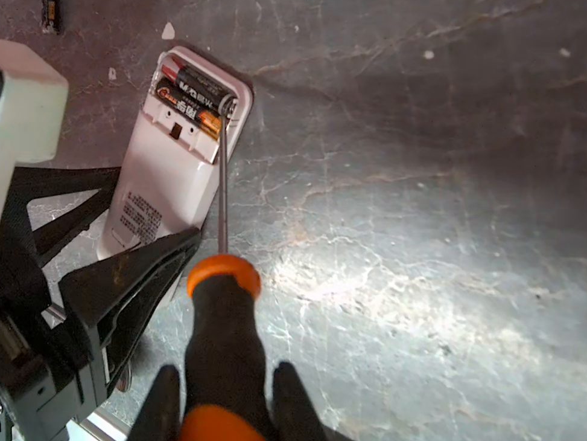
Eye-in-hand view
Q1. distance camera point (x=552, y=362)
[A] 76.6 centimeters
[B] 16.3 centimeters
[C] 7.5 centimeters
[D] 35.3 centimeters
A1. [B]

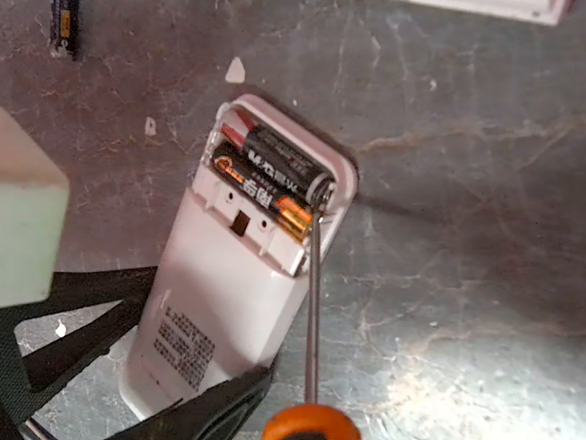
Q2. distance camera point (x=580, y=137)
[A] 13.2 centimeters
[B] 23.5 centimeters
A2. [A]

